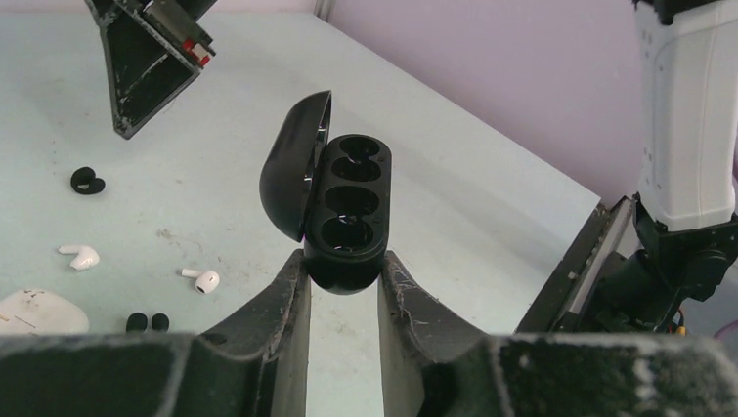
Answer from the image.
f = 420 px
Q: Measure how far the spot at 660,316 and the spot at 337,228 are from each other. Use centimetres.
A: 44.9 centimeters
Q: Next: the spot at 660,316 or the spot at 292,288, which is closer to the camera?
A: The spot at 292,288
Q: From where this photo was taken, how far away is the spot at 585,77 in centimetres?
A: 69.7 centimeters
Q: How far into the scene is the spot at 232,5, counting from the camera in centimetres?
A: 79.1 centimeters
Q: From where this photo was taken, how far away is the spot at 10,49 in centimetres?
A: 46.7 centimeters
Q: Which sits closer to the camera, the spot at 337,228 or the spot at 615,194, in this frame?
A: The spot at 337,228
